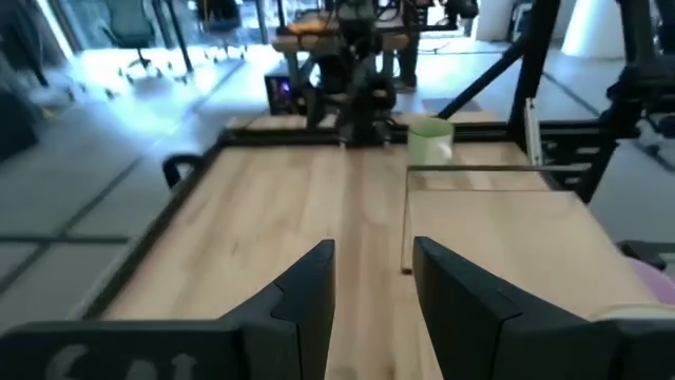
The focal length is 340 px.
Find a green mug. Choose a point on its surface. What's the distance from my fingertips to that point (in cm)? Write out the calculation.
Where the fingertips would meet: pixel (372, 253), depth ≈ 11.0 cm
Green mug: pixel (429, 131), depth ≈ 68.7 cm
Ahead = object depth - fingertip depth = 68.7 - 11.0 = 57.7 cm
Right of the fingertips ≈ 16.8 cm
Down from the fingertips ≈ -14.4 cm
Distance = sqrt(ahead^2 + right^2 + down^2) = sqrt(57.7^2 + 16.8^2 + (-14.4)^2) = 61.8 cm
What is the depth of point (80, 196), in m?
2.221
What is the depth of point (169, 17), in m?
4.380
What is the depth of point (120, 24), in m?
4.222
